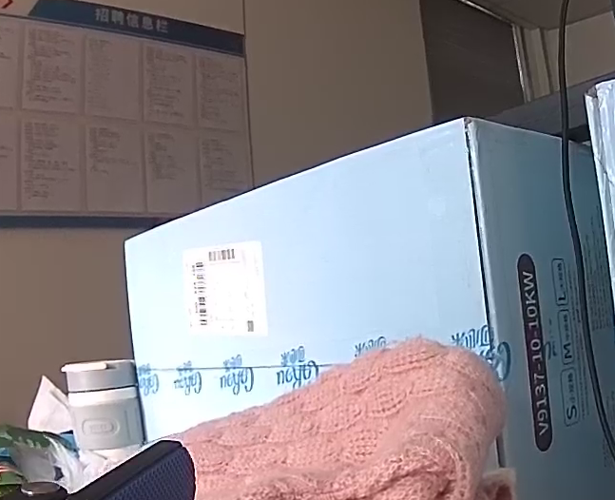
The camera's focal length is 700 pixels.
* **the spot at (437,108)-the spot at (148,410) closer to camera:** spot at (148,410)
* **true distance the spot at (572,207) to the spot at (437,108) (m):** 3.16
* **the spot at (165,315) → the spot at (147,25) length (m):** 2.01
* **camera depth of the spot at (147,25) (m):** 2.45
